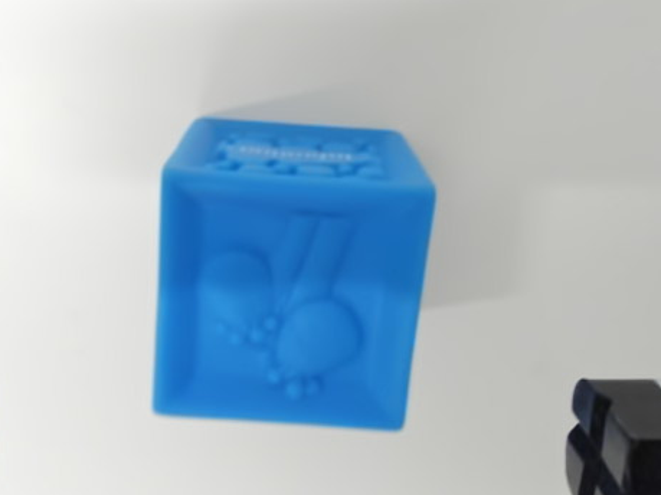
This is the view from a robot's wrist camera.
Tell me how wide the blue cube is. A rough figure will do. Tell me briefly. To fit around the blue cube, the fingers should spread 2 inches.
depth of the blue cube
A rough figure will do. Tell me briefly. The range from the camera to the blue cube is 6 inches.
